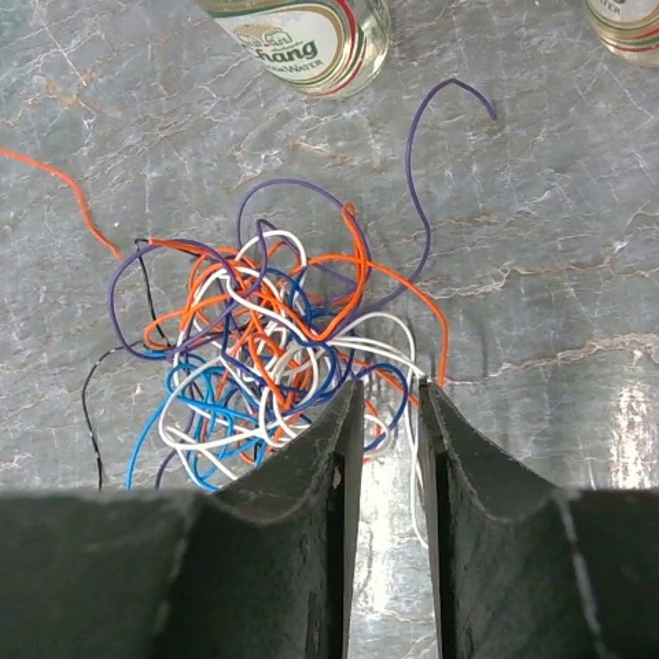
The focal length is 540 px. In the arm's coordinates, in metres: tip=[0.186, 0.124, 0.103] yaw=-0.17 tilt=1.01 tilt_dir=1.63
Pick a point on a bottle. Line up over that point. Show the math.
Bottle: at (651, 33)
Spot straight below the gripper: (461, 388)
Gap right in the picture ≈ 0.080 m
Gap up in the picture ≈ 0.127 m
Picture right, in the arm's axes = (cos(yaw), sin(yaw)) = (cos(-0.17), sin(-0.17)) = (0.986, -0.169)
Picture up, in the arm's axes = (-sin(yaw), cos(yaw)) = (0.169, 0.986)
Move = gap right × picture right + gap up × picture up = 0.080 × (0.986, -0.169) + 0.127 × (0.169, 0.986) = (0.100, 0.112) m
Target = tip + move = (0.186, 0.124) + (0.100, 0.112) = (0.286, 0.236) m
Distance to move = √(0.100² + 0.112²) = 0.150 m
Lined up to begin with (within 0.02 m)? 0.150 ≥ 0.02, so no
